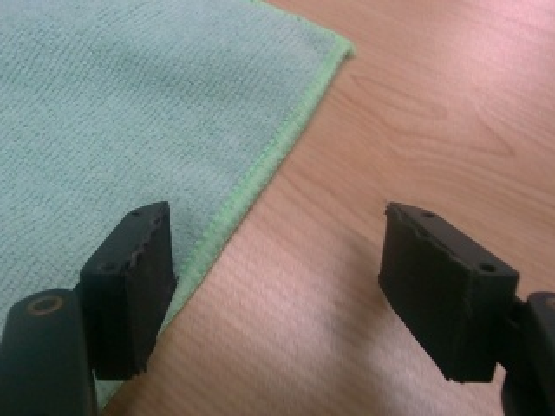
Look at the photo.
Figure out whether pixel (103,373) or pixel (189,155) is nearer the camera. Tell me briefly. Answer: For pixel (189,155) versus pixel (103,373), closer to the camera is pixel (103,373).
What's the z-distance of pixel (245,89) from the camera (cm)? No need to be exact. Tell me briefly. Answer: Along the camera's viewing axis, pixel (245,89) is 13 centimetres out.
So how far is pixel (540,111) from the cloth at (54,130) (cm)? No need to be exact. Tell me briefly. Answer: Pixel (540,111) and the cloth at (54,130) are 17 centimetres apart.
